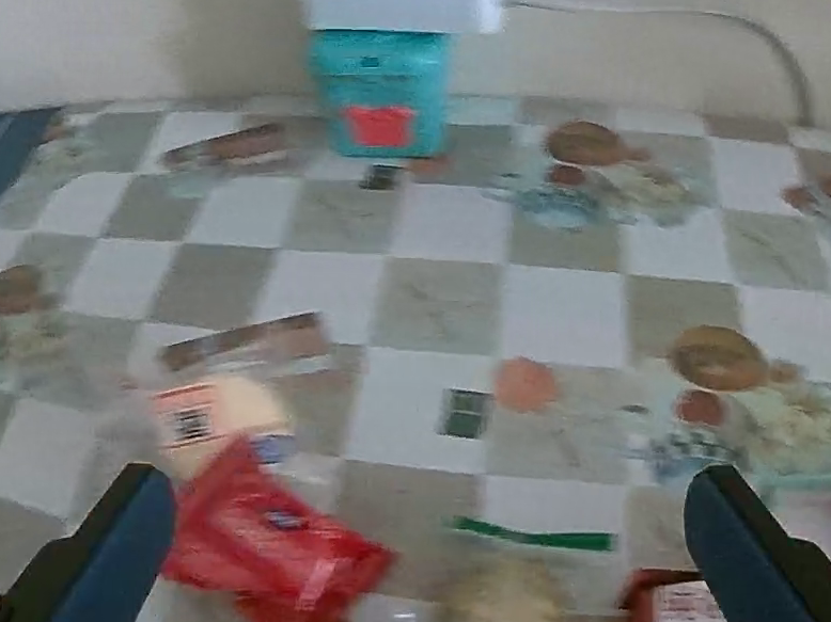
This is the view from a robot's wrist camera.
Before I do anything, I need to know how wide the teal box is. 7.7 centimeters
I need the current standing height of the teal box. 8.3 centimeters
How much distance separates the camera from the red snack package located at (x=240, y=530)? 23.5 centimeters
